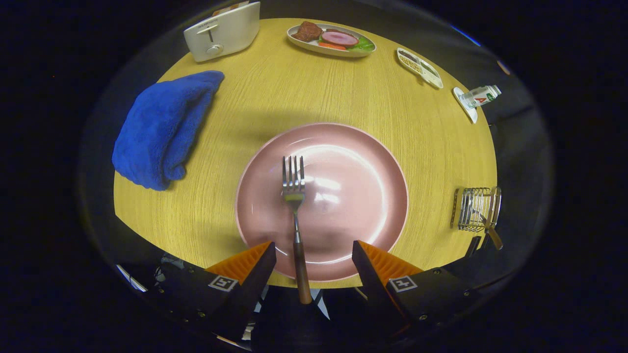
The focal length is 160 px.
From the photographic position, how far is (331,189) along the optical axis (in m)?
0.200

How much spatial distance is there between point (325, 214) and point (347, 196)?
39 mm

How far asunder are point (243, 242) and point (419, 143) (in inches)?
13.17

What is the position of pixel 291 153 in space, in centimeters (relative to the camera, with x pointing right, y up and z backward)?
(-3.3, 4.1, -18.7)

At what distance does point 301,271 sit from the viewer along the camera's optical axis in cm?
15.0

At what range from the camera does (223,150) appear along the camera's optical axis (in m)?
0.181

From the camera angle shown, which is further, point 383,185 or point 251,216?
point 383,185

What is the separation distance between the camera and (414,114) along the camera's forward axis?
251 mm

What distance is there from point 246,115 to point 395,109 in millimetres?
251

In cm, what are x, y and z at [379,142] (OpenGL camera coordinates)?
(7.5, 5.8, -18.4)

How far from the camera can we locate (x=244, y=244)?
0.176m

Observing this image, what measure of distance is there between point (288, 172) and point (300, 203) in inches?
1.74

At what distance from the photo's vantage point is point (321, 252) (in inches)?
7.47

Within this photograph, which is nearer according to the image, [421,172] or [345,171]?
[345,171]

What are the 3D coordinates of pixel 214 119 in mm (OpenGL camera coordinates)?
(-150, 105, -178)

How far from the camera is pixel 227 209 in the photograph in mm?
177

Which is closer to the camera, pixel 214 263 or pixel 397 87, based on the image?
pixel 214 263

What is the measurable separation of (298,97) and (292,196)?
0.553 ft

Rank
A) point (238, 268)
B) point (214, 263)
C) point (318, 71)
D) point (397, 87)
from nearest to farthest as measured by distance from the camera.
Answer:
1. point (238, 268)
2. point (214, 263)
3. point (318, 71)
4. point (397, 87)

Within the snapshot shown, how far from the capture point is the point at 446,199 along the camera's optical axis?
254 millimetres

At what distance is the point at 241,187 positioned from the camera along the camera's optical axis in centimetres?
15.4

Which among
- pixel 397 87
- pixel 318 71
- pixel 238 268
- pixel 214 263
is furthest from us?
pixel 397 87

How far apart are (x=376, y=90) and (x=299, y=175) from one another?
0.233m
